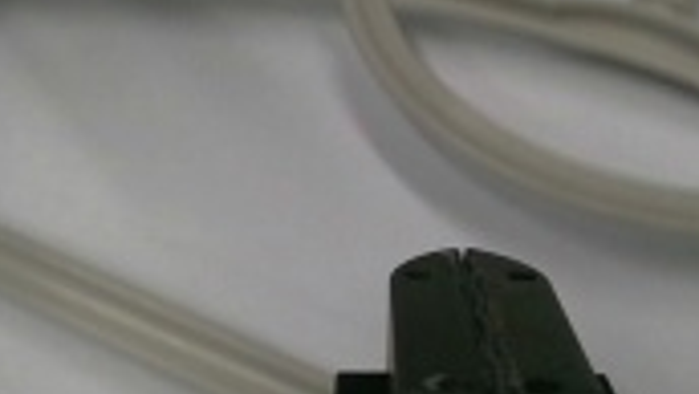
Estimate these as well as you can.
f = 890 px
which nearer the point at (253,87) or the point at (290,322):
The point at (290,322).
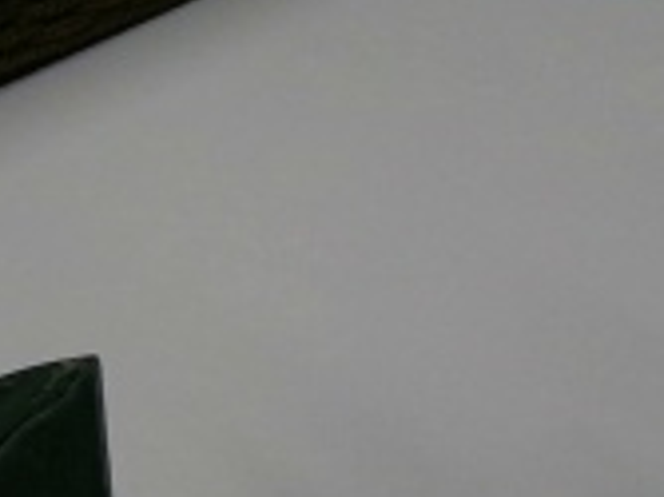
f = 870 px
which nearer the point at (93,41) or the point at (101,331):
The point at (101,331).
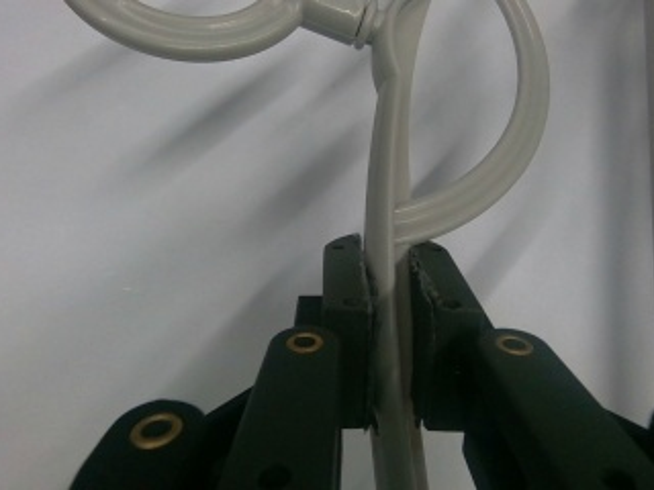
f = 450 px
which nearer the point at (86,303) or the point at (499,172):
The point at (499,172).
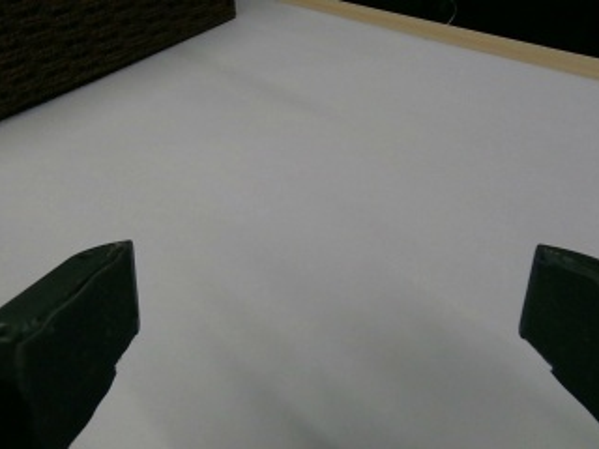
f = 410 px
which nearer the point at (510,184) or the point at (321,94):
The point at (510,184).
